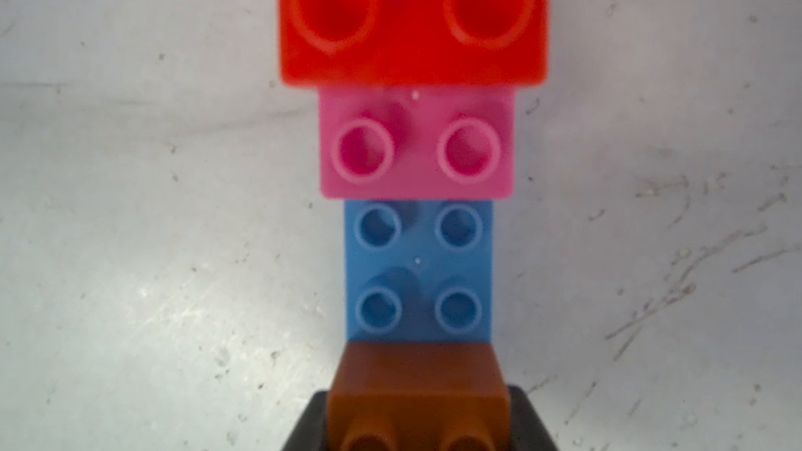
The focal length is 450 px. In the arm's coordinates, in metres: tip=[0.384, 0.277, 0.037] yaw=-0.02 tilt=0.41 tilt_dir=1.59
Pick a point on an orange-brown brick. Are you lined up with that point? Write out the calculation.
Orange-brown brick: pixel (417, 433)
Going straight down, the gripper lands at: (417, 415)
Offset right in the image ≈ 0.000 m
Offset up in the image ≈ 0.007 m, after correcting for the viewing angle (in raw pixels, the point is below the landing spot)
Image right, in the arm's axes = (cos(yaw), sin(yaw)) = (cos(-0.02), sin(-0.02)) = (1.000, -0.020)
Image up, in the arm's axes = (-sin(yaw), cos(yaw)) = (0.020, 1.000)
Move = offset right · image right + offset up · image up = 0.000 · (1.000, -0.020) + 0.007 · (0.020, 1.000) = (0.000, 0.007) m
New position = tip + move = (0.384, 0.277) + (0.000, 0.007) = (0.384, 0.284) m
Length of the move = √(0.000² + 0.007²) = 0.007 m
Lined up (within 0.02 m)? 0.007 < 0.02, so yes
